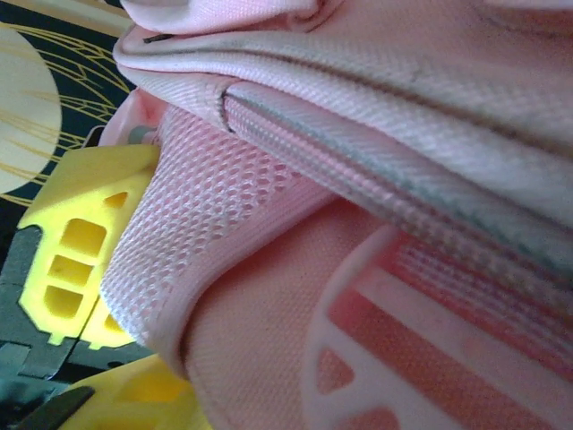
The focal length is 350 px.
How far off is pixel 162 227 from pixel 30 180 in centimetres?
56.2

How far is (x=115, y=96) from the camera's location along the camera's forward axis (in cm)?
54.7

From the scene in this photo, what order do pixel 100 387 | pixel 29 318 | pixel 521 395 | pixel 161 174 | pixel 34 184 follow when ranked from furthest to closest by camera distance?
1. pixel 34 184
2. pixel 29 318
3. pixel 161 174
4. pixel 100 387
5. pixel 521 395

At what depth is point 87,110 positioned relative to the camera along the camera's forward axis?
533 mm

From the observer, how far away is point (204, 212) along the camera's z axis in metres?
0.07

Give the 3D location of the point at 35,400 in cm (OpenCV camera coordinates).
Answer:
(-9.7, 7.1, 13.6)

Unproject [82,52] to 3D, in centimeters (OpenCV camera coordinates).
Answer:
(-30.5, -25.0, 52.6)

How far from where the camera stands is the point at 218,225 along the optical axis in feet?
0.21

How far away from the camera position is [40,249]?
9.8cm

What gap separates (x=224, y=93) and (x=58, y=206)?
0.06m

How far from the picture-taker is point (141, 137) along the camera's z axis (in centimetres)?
11.8

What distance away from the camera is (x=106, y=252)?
0.341 ft

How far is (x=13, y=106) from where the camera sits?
497 mm

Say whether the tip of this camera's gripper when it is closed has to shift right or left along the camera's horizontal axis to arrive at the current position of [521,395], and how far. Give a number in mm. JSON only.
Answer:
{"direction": "right", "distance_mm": 27}

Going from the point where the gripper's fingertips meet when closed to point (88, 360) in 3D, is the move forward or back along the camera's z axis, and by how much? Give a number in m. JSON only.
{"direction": "forward", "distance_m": 0.027}

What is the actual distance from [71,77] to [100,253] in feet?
1.78

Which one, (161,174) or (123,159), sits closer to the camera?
(161,174)

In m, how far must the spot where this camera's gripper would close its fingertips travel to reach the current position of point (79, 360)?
0.08

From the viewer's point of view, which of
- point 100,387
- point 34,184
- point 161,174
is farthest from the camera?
point 34,184

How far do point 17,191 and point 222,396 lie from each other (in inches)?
23.27

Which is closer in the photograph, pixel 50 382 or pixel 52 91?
pixel 50 382

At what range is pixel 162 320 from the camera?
0.06 meters

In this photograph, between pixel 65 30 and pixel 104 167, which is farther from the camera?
pixel 65 30

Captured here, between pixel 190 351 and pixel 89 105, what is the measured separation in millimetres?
586

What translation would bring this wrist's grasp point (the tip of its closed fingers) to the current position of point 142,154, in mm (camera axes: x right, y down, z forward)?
(-46, -54, 14)

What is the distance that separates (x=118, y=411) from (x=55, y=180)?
0.07 meters

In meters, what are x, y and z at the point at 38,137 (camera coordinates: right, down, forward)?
(-0.361, -0.119, 0.511)
